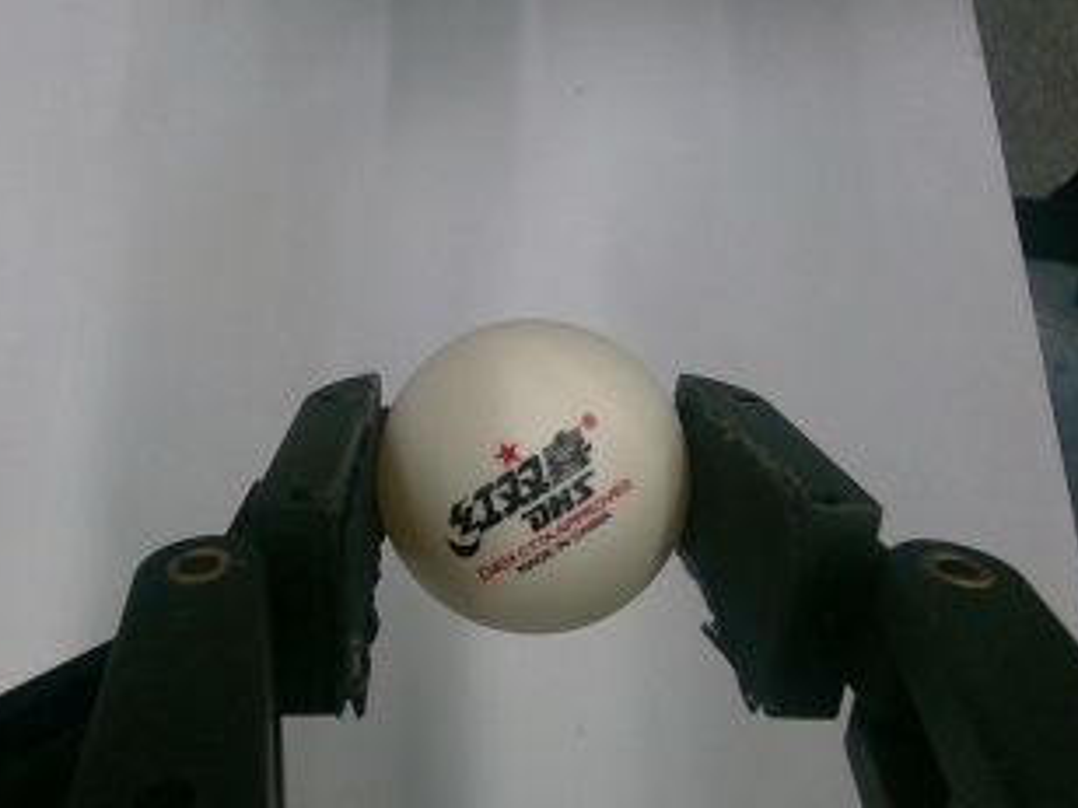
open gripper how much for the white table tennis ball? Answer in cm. Somewhere near 3.7 cm.
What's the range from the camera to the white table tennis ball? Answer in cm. That's 8.2 cm.
